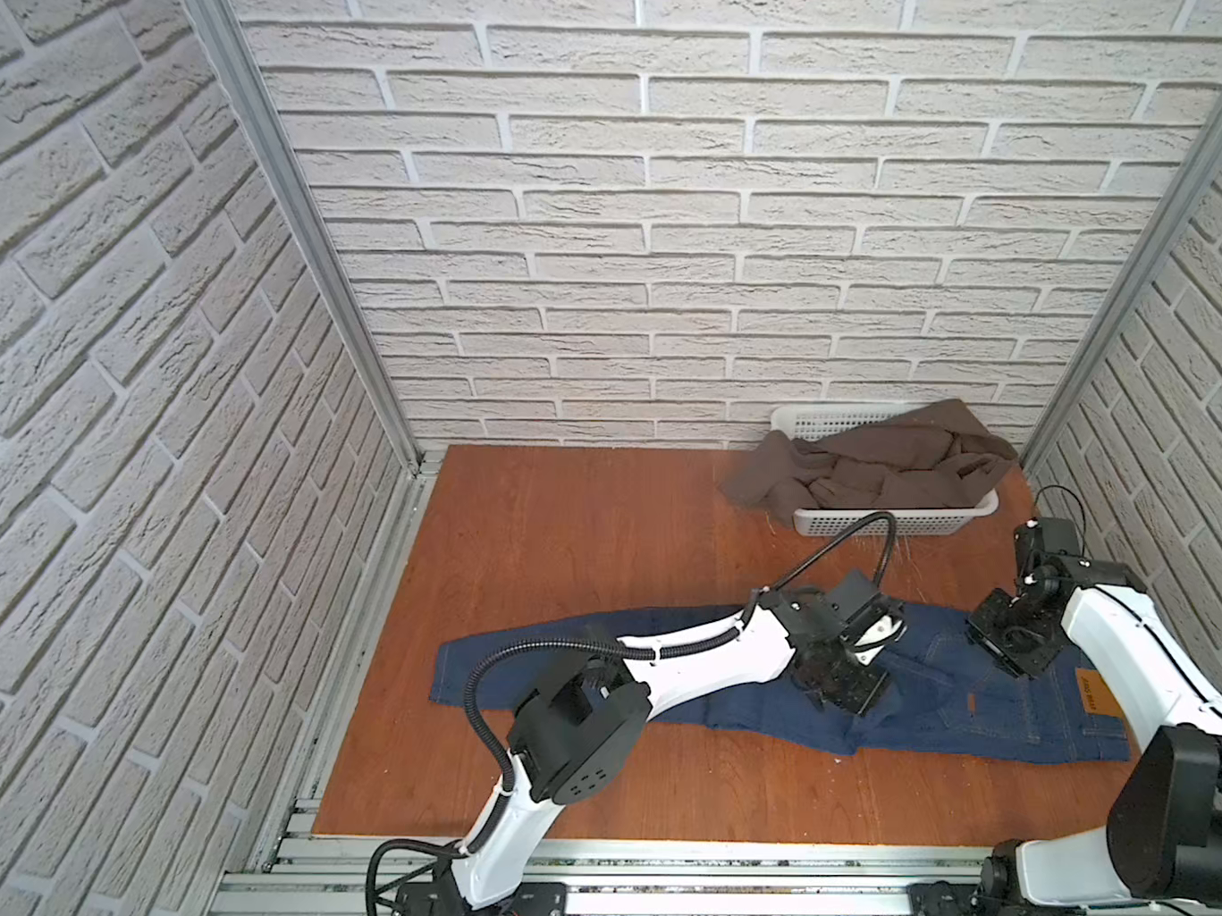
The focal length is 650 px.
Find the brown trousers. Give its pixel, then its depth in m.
(937, 454), 1.150 m
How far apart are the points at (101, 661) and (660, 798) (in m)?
0.608
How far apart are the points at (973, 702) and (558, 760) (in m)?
0.651
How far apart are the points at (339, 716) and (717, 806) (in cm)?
55.4
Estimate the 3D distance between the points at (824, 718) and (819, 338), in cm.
61.5
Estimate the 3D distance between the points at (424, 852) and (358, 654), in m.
0.447
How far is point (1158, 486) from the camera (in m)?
0.946
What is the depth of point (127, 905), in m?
0.637
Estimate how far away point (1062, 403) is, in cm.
115.4
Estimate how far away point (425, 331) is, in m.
1.071
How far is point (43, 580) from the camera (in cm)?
54.7
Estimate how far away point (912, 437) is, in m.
1.177
